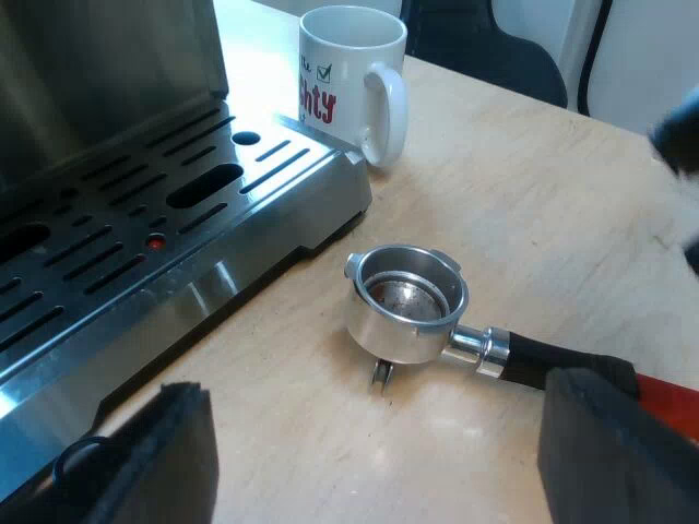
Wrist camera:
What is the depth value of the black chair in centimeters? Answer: Around 113.4 centimeters.
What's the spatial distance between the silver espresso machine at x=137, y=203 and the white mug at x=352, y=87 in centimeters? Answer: ~19.0 centimeters
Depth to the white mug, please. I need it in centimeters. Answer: The white mug sits about 48.7 centimeters away.
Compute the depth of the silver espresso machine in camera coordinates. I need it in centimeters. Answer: Roughly 37.6 centimeters.
